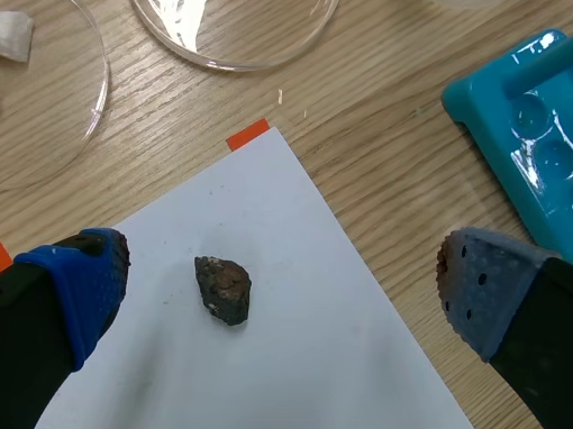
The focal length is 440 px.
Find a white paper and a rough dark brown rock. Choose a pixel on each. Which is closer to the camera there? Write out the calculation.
White paper: pixel (311, 407), depth ≈ 18.0 cm
Rough dark brown rock: pixel (224, 280), depth ≈ 15.9 cm
Compare the depths: 15.9 < 18.0
Closer to the camera: rough dark brown rock
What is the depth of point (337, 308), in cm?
18.4
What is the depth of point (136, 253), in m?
0.176
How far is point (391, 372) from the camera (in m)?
0.185
